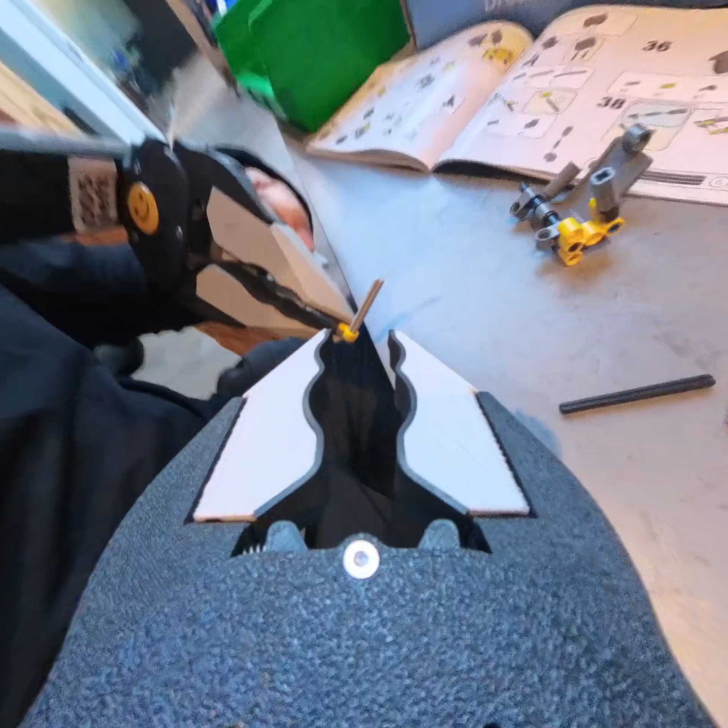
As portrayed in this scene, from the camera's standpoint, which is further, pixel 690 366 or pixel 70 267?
pixel 70 267

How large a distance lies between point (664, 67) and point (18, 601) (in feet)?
1.388

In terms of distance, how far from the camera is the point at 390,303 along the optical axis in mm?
195

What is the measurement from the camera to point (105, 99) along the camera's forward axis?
138.32 inches

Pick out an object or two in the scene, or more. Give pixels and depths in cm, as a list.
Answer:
- black axle (638, 394): 11.4 cm

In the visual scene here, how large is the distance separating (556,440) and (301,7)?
414mm

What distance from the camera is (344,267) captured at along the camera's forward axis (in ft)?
0.761

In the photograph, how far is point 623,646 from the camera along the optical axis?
0.149ft

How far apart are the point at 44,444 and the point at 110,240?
0.676m

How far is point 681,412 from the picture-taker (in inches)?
4.30

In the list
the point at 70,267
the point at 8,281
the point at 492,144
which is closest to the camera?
the point at 492,144

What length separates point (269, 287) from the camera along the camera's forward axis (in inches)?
7.29

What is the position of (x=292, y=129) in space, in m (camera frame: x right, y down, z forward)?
(-0.094, -0.305, 0.398)

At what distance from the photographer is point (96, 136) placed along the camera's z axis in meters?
3.296

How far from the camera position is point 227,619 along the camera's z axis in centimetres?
4.5

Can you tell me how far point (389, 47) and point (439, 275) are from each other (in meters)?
0.331

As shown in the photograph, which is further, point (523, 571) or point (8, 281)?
point (8, 281)

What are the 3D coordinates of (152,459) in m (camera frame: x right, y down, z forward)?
(-0.150, 0.068, 0.216)
